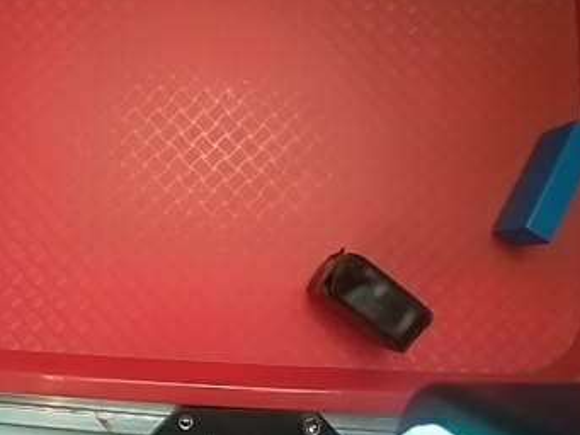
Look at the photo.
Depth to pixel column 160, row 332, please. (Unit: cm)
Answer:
28.0 cm
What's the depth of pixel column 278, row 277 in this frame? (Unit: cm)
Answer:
29.4 cm
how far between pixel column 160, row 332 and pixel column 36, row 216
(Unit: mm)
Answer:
89 mm
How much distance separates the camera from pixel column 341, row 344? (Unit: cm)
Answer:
29.5 cm
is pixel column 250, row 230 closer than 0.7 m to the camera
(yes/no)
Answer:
Yes
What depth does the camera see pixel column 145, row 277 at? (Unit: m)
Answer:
0.282 m
